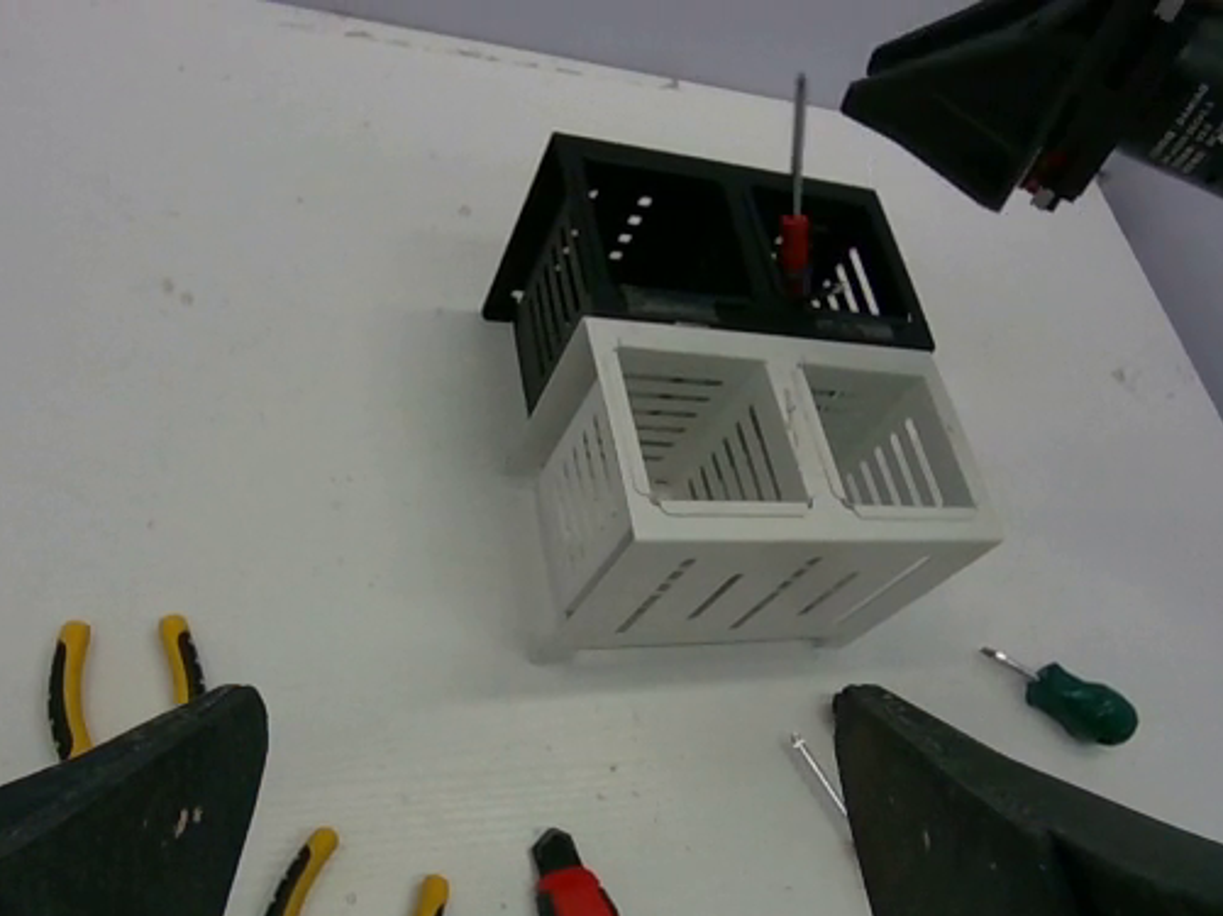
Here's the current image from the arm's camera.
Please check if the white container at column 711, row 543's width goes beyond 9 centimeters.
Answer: yes
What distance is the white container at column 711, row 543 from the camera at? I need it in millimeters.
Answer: 369 millimeters
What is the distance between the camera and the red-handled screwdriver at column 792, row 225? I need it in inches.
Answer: 18.8 inches
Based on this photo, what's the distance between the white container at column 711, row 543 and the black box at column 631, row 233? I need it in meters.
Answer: 0.201 meters
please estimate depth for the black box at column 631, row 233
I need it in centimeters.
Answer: 48.3 centimeters
